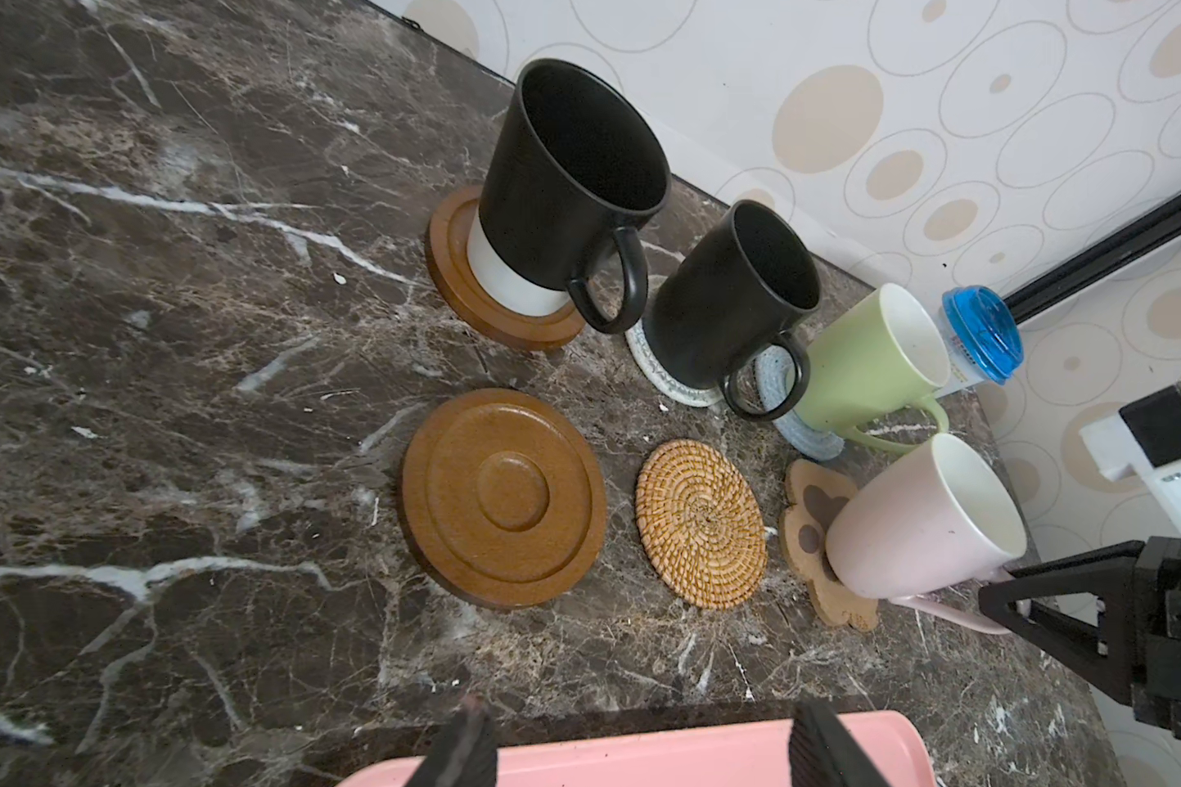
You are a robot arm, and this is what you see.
Please work out how wide the brown disc @ (504,483) is. Use mm.

106 millimeters

Okay, the brown paw-shaped coaster @ (821,491) versus the rattan coaster @ (700,524): which one's closer to the camera?

the rattan coaster

What distance is the brown disc @ (504,483) from the camera at? Use mm.

286 millimeters

